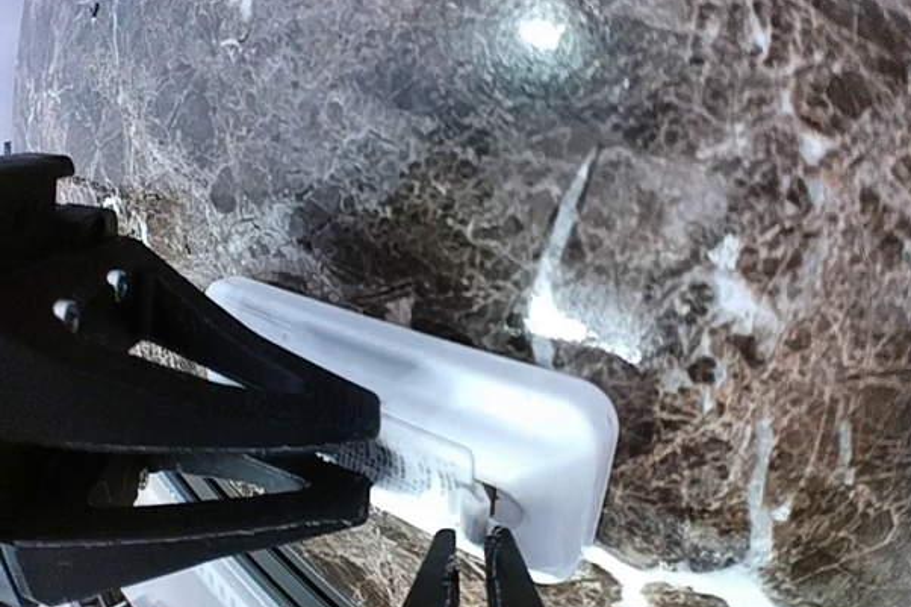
In my own camera frame, to point at the remote control at 430,457 I have to go up.
The remaining forward travel before the fingers are even with the remote control at 430,457 is 14 millimeters.
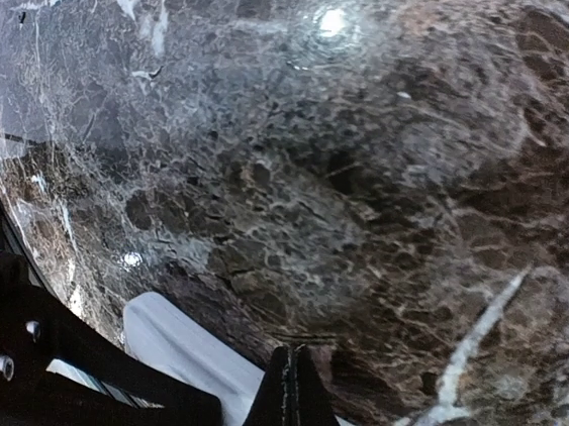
The remaining forward travel before the fingers are even with the remote at 179,344 is 11 millimeters.
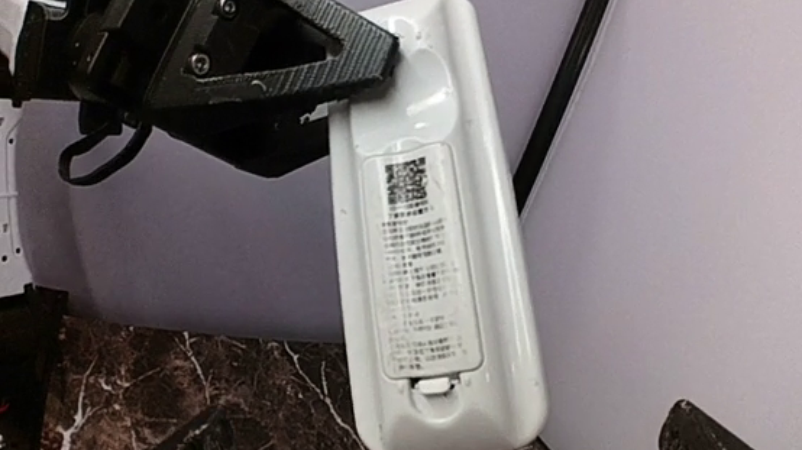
The remaining forward travel before the fingers are even with the remote control at 433,258 is 37 millimeters.
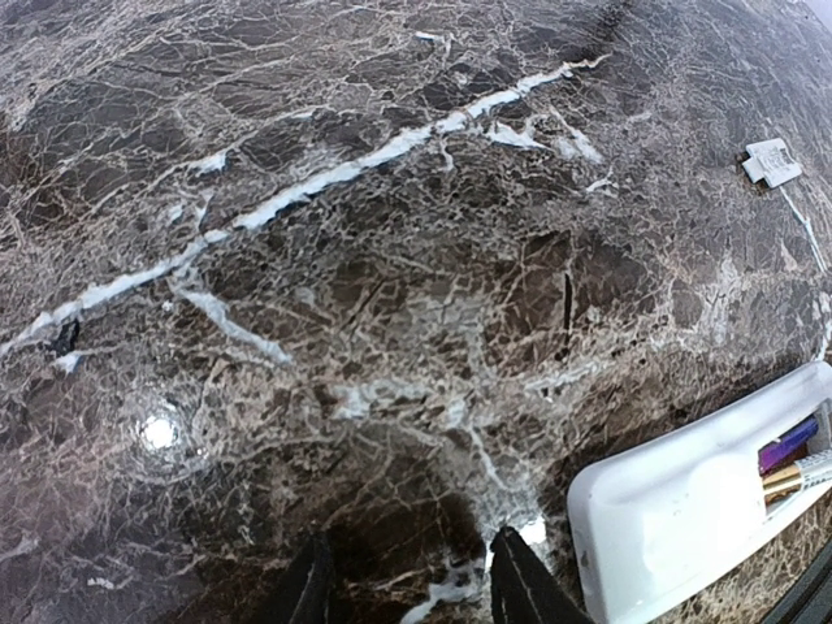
The remaining forward travel before the fingers are even with the loose cover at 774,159 is 123 millimeters.
